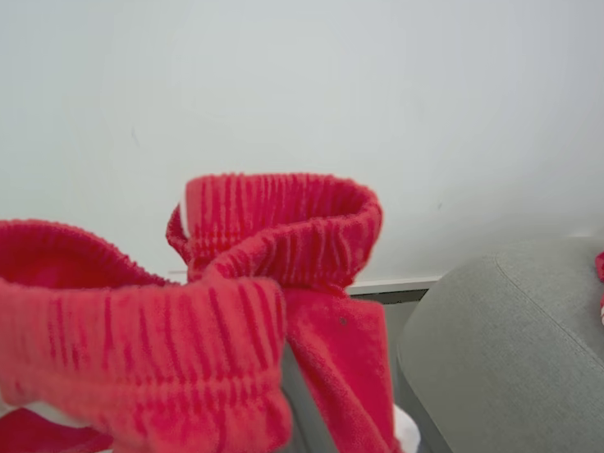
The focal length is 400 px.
Where along the depth axis is the surface at 597,98, counting from the camera?
Answer: 0.808 m
How far is the surface at 452,76 away from the surface at 597,259?
Answer: 0.321 m
Tell which is farther away: the surface at 597,259 or the surface at 445,118.
Answer: the surface at 445,118
Which sits further from the lens, the surface at 452,76 or the surface at 511,429?
Answer: the surface at 452,76
How far does the camera sit from the surface at 227,79?
Answer: 0.540 m
What distance is the surface at 569,12 from the camera at?
Answer: 0.684 m
